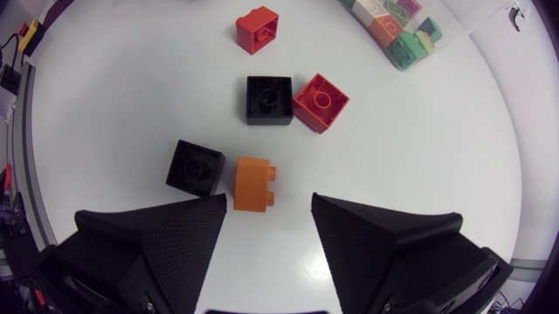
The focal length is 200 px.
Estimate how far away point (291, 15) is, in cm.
17.8
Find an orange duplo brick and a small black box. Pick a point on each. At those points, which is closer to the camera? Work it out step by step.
Orange duplo brick: at (255, 171), depth ≈ 11.5 cm
Small black box: at (268, 88), depth ≈ 13.8 cm
Comparison: 11.5 < 13.8
Closer to the camera: orange duplo brick
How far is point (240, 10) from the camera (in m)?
0.174
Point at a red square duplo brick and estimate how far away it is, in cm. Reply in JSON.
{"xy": [257, 25], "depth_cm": 13.5}
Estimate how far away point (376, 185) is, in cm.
15.1
